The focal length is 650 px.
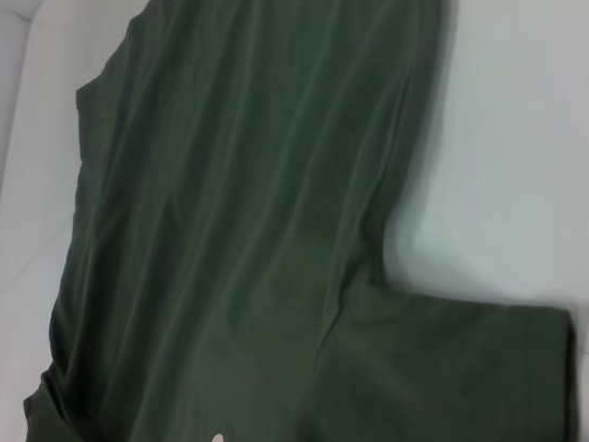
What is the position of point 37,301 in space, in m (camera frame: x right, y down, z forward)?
(-0.291, 0.092, 0.733)

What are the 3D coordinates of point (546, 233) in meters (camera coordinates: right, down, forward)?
(0.091, 0.005, 0.237)

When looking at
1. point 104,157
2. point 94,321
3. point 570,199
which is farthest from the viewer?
point 104,157

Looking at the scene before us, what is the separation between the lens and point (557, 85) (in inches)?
9.93

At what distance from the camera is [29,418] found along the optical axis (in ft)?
1.646

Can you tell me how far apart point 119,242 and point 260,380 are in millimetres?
261

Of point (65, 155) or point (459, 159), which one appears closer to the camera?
point (459, 159)

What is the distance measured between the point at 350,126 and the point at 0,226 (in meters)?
0.818

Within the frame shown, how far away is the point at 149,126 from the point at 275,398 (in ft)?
1.057

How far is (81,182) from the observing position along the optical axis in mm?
704

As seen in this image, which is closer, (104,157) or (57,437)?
(57,437)

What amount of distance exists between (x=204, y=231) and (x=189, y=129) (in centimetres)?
10.5

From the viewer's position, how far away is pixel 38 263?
0.773m

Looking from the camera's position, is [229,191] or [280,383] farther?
[229,191]

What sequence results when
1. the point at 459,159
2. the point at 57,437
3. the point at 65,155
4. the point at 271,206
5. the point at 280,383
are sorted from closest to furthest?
the point at 459,159 < the point at 280,383 < the point at 271,206 < the point at 57,437 < the point at 65,155

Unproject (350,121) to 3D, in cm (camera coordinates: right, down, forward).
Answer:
(2.9, -5.2, 34.0)

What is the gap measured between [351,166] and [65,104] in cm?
64.7

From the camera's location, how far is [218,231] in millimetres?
423

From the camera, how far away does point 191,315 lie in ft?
1.381

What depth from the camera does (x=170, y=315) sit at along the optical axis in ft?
1.460

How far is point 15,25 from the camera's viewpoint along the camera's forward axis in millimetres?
1223

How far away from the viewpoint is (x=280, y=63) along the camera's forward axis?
16.58 inches

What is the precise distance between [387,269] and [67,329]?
0.401 metres
